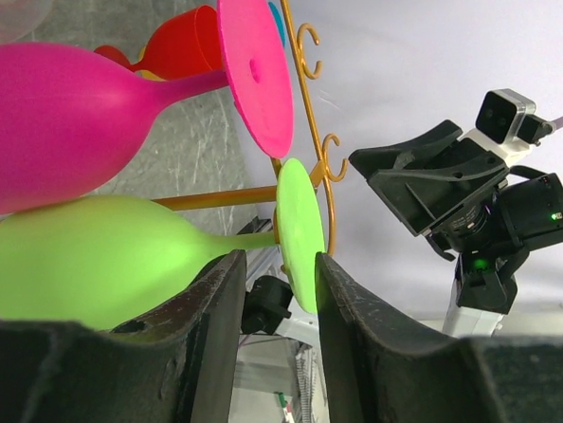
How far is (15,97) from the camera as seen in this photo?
0.147 m

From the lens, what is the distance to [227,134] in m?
0.764

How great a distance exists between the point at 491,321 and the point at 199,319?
0.478 m

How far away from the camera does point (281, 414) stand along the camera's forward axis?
0.923 meters

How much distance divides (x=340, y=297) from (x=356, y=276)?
824 millimetres

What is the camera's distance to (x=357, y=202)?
814 mm

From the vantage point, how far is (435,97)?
0.682 meters

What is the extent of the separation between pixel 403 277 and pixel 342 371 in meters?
0.824

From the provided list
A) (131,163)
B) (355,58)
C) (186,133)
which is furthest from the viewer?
(355,58)

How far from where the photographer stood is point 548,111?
637 millimetres

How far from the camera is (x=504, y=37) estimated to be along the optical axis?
612 mm

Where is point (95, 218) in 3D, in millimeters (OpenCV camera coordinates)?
(-94, 4, 187)

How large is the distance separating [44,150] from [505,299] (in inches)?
18.44

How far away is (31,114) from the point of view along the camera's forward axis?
149 millimetres

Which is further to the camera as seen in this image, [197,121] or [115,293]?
[197,121]

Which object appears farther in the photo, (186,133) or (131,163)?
(186,133)

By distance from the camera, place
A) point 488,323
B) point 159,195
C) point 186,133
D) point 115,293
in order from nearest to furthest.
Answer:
point 115,293
point 488,323
point 159,195
point 186,133

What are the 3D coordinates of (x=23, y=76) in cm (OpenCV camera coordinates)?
(-10.4, -5.5, 14.7)

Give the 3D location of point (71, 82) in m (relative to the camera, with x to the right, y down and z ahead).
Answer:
(-0.086, -0.053, 0.149)

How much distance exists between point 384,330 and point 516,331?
0.971m

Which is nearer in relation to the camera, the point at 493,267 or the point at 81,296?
the point at 81,296

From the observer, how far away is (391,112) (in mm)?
717

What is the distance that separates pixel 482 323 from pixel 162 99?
0.465 m
